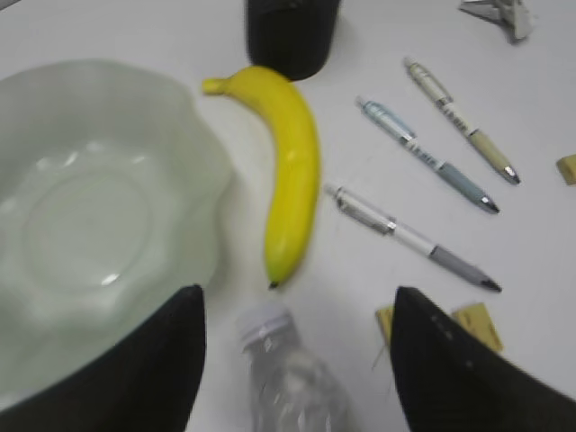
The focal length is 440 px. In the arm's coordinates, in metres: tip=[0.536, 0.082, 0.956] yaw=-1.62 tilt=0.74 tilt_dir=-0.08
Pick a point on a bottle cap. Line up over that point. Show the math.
Bottle cap: at (262, 324)
Spot straight below the gripper: (283, 353)
Error right in the image: about -0.013 m
Error up in the image: about 0.015 m
Image right, in the arm's axes = (cos(yaw), sin(yaw)) = (cos(-1.62), sin(-1.62)) = (-0.049, -0.999)
Image up, in the arm's axes = (-sin(yaw), cos(yaw)) = (0.999, -0.049)
Move = error right * image right + error up * image up = -0.013 * (-0.049, -0.999) + 0.015 * (0.999, -0.049) = (0.016, 0.012) m
Goal = tip + move = (0.536, 0.082) + (0.016, 0.012) = (0.552, 0.094) m
Length of the move = sqrt(0.016^2 + 0.012^2) = 0.02000 m
Lined up already (within 0.02 m)? 0.02000 >= 0.02, so no
